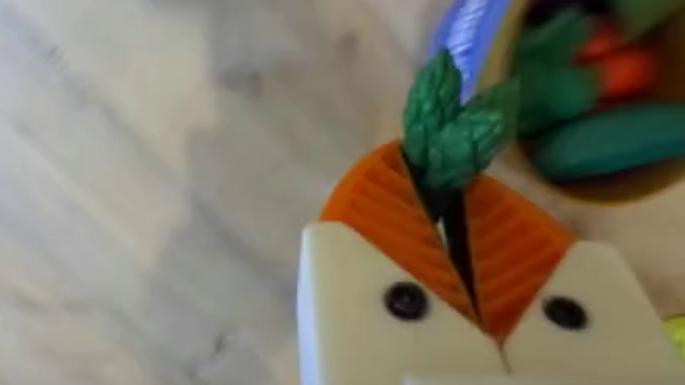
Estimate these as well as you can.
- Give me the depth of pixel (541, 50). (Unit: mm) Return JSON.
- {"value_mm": 309}
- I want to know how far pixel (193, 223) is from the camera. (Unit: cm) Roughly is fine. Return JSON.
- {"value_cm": 33}
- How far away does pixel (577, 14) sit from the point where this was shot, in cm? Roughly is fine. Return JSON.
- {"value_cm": 31}
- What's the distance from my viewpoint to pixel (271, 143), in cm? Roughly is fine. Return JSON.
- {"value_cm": 33}
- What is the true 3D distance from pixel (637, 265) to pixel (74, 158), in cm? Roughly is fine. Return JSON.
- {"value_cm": 38}
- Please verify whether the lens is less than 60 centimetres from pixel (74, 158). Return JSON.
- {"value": true}
